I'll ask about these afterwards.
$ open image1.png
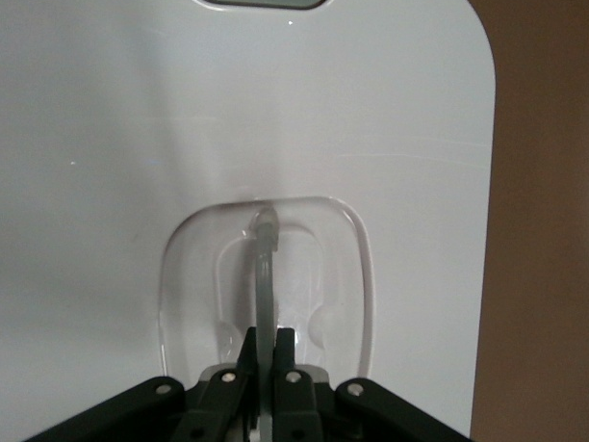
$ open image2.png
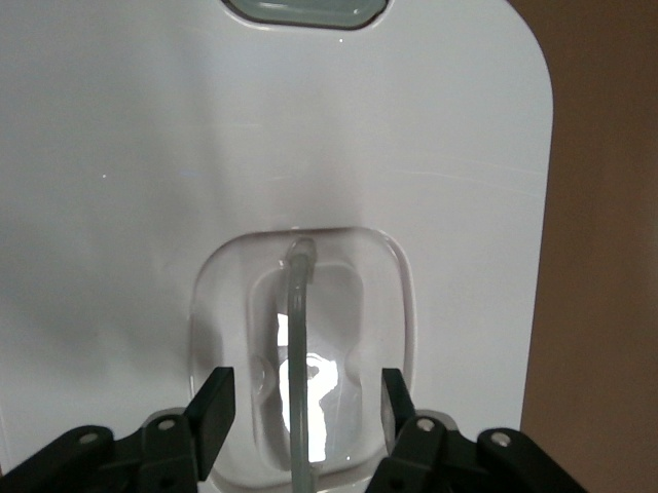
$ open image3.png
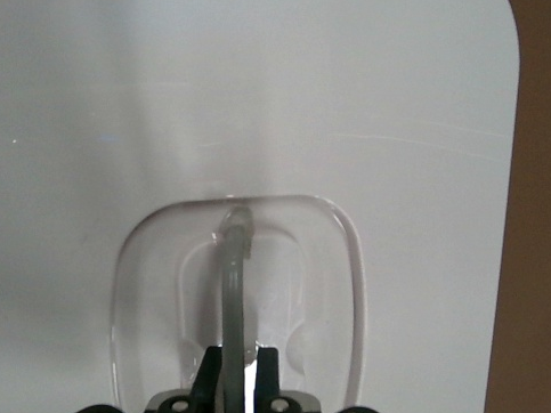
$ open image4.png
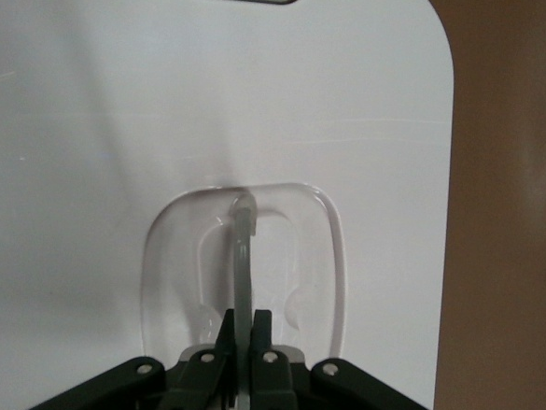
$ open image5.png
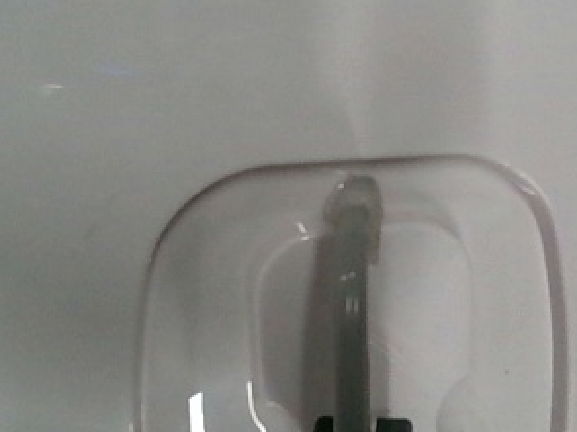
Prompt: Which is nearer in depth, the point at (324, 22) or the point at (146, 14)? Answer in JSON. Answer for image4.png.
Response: {"value": "point at (146, 14)"}

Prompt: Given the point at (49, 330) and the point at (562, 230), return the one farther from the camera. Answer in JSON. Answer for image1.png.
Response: {"value": "point at (562, 230)"}

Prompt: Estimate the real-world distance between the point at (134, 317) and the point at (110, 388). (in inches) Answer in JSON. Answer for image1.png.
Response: {"value_in": 1.3}

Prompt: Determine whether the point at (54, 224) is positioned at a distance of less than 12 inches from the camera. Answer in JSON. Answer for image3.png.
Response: {"value": true}

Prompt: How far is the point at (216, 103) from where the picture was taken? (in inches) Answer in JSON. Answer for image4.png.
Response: {"value_in": 8.0}

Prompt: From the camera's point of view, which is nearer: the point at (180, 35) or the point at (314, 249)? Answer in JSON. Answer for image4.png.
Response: {"value": "point at (180, 35)"}

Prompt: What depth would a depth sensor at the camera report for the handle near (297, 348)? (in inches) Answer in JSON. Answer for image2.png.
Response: {"value_in": 6.3}

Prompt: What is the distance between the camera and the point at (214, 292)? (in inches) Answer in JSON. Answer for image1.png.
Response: {"value_in": 6.3}

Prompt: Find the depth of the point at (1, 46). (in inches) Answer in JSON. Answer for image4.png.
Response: {"value_in": 5.9}

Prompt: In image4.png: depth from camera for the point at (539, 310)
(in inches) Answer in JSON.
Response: {"value_in": 19.5}

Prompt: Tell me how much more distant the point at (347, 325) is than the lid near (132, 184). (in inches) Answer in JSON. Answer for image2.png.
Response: {"value_in": 0.9}

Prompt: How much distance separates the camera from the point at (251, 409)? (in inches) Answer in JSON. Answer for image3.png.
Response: {"value_in": 5.9}

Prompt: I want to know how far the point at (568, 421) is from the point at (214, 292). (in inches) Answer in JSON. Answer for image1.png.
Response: {"value_in": 21.7}

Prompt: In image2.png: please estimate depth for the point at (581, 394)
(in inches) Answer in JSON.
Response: {"value_in": 17.0}

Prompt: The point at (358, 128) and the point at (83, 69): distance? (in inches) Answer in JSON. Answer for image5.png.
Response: {"value_in": 2.1}

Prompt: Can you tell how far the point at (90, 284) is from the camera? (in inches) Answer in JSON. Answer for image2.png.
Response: {"value_in": 5.9}

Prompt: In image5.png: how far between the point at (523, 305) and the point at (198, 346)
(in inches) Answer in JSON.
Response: {"value_in": 2.8}

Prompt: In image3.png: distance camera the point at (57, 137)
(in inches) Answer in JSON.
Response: {"value_in": 5.8}

